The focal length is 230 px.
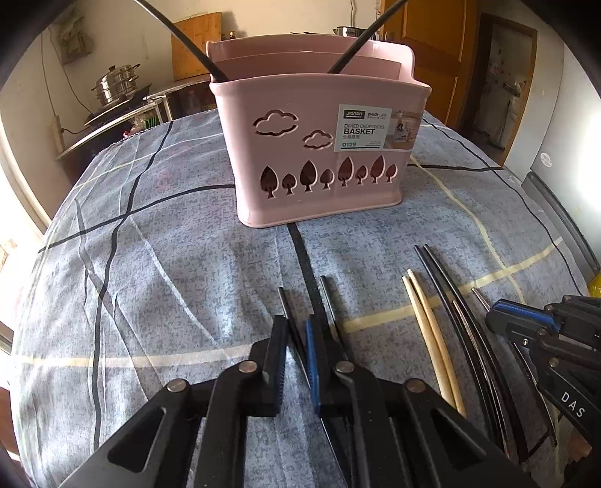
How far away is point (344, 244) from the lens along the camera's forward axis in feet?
0.53

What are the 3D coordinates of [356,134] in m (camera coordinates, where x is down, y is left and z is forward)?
(-0.084, -0.038, 0.132)

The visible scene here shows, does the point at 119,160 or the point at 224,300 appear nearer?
the point at 224,300

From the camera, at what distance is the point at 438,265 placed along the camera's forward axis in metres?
0.15

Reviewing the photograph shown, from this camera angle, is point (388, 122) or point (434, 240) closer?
point (388, 122)

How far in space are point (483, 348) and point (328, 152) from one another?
170 millimetres

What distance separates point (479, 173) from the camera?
232mm

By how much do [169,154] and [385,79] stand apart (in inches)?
11.12

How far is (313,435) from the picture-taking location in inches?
3.61

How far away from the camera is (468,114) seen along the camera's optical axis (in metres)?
1.90

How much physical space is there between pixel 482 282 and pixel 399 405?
13.6 cm

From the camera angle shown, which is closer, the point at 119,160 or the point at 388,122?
the point at 388,122

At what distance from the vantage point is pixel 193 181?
0.21 meters

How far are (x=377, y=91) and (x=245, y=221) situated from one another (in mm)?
134

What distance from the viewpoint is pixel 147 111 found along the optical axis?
783 mm

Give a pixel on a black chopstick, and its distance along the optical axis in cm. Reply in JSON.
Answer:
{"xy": [287, 311], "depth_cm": 13.2}

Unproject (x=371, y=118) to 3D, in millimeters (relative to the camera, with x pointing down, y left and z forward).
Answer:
(-93, -47, 123)

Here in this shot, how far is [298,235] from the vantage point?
16.6 centimetres

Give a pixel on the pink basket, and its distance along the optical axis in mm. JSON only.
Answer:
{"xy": [319, 158], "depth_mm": 143}
